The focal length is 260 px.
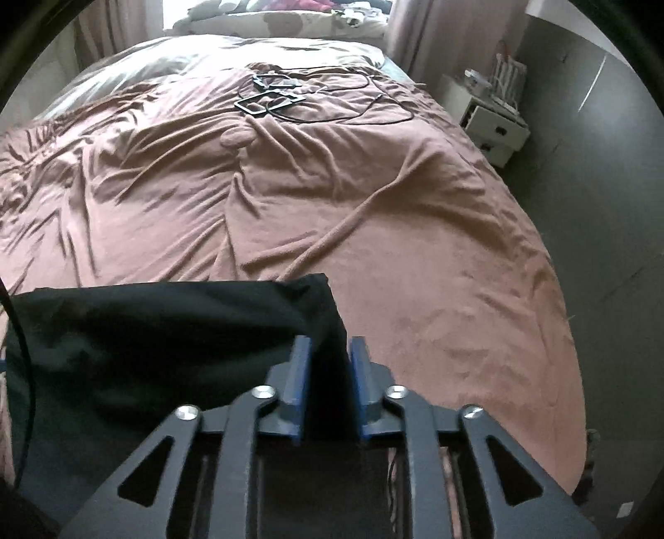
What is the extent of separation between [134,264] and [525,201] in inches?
63.28

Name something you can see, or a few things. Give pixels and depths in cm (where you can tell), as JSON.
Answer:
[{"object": "pants", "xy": [145, 340], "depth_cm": 13.4}, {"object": "blanket", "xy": [415, 232]}, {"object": "white nightstand", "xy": [494, 125], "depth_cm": 91.0}]

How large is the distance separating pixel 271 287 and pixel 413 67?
1.395 m

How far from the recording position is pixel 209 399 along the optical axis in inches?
5.24

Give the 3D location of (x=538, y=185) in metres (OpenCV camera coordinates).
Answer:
(1.116, -0.493, 0.969)

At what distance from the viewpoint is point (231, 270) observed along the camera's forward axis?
0.207 m

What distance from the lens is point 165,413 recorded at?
0.127 meters

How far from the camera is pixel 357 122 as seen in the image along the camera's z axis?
31.6 centimetres

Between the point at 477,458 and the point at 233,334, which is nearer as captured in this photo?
the point at 477,458

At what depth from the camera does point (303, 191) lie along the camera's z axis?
256 mm

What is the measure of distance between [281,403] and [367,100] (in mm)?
462

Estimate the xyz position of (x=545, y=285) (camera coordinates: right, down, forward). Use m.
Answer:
(0.249, 0.008, 0.219)

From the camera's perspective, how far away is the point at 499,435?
0.171 ft

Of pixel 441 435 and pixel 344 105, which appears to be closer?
pixel 441 435

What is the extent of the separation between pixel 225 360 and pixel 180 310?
4.1cm

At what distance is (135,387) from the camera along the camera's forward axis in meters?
0.130

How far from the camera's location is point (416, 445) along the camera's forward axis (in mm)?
54

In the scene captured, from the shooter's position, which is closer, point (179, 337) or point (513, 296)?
point (179, 337)
